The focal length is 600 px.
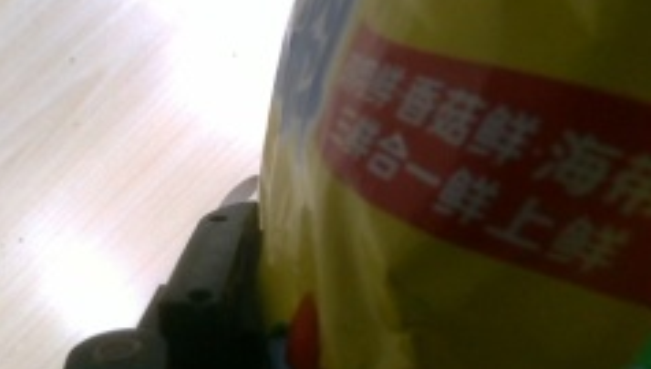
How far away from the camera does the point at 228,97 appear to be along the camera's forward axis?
0.35 meters

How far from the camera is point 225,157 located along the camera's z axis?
38.7 cm

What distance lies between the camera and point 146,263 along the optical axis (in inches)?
15.60

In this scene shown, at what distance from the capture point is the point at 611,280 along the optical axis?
0.05m

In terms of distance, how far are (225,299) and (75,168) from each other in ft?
0.74

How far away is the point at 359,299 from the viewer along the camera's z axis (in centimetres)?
6.1

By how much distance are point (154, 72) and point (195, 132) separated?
65 millimetres

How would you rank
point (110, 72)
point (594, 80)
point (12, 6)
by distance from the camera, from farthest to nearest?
point (110, 72) → point (12, 6) → point (594, 80)

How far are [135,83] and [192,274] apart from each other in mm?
211

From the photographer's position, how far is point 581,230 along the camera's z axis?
5.0cm

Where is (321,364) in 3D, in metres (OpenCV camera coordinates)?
(0.000, 0.020, 0.066)

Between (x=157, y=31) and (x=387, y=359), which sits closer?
(x=387, y=359)

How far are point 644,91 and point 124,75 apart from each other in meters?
0.25

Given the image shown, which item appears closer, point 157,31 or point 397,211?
point 397,211

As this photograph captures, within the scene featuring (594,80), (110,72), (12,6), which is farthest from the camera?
(110,72)

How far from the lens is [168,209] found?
14.70 inches

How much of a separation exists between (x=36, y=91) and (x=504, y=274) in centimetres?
22.6

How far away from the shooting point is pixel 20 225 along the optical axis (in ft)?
0.90

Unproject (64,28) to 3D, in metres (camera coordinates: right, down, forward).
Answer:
(-0.099, -0.059, 0.226)

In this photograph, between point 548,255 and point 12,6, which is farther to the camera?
point 12,6

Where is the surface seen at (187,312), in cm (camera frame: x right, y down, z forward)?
(-1.9, 1.7, 7.9)

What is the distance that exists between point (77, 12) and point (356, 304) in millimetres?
208

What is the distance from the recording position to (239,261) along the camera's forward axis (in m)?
0.09
